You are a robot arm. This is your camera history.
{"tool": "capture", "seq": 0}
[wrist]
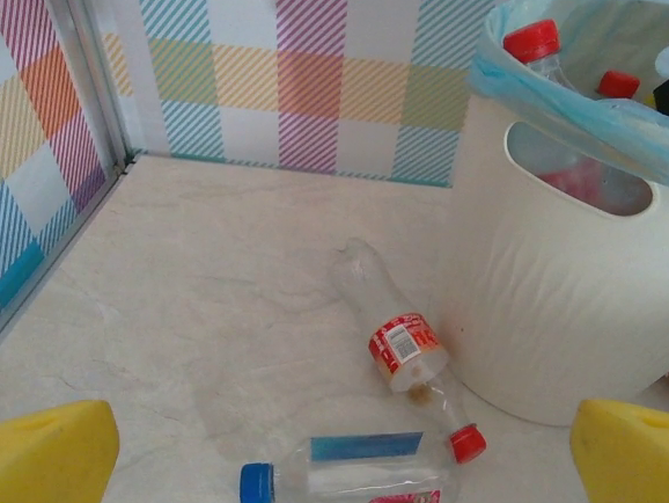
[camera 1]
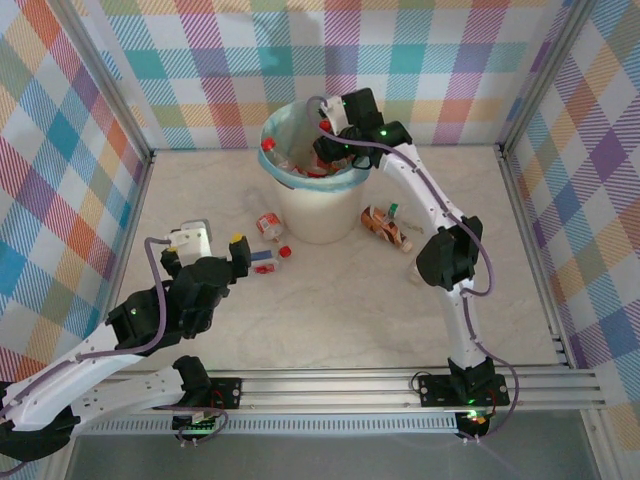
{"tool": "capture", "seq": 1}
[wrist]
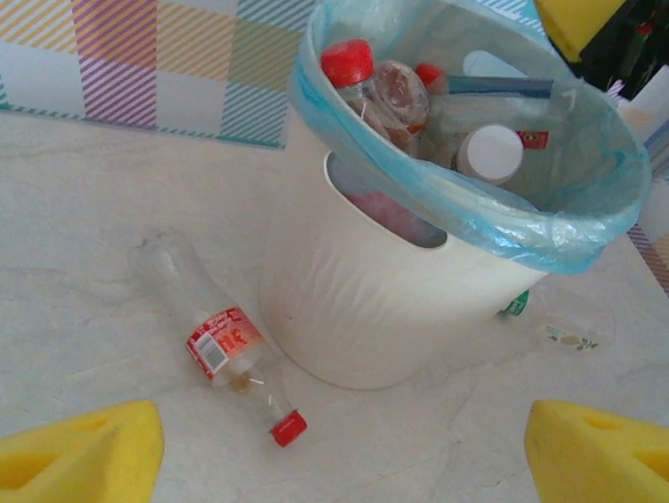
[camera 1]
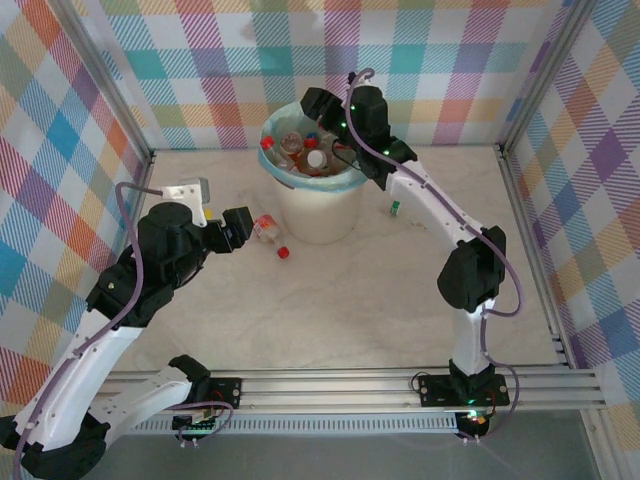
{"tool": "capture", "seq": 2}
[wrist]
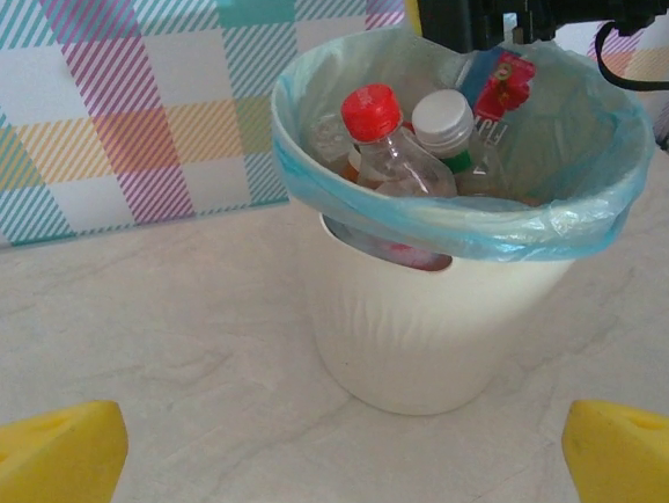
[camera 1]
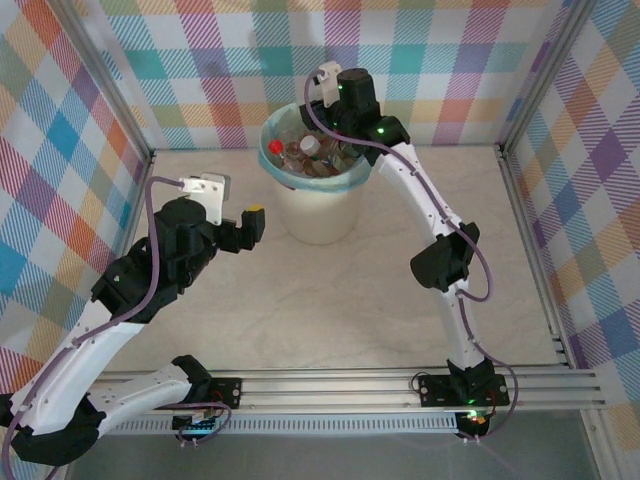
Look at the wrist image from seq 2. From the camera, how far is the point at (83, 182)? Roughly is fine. The point at (83, 182) sits about 618 mm away.
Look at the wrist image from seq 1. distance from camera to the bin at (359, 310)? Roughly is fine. Somewhere near 352 mm.
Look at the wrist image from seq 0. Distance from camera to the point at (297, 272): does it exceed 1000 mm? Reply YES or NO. NO
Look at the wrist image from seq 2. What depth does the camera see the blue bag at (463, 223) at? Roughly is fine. It's 240 mm away.
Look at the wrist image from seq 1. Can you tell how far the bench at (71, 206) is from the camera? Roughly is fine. About 509 mm from the camera.
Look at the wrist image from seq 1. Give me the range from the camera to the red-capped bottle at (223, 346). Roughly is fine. 402 mm, roughly.
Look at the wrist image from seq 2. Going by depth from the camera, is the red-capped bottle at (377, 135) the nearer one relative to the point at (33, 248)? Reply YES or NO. YES
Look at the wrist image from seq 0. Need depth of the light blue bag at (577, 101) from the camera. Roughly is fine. That's 224 mm.
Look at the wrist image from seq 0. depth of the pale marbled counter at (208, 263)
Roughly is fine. I'd say 539 mm.
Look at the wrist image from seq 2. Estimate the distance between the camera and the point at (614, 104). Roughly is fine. It's 329 mm away.
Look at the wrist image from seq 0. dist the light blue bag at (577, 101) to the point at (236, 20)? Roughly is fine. Estimated: 481 mm.
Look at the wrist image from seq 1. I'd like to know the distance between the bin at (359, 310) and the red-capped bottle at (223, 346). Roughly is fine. Roughly 134 mm in a straight line.
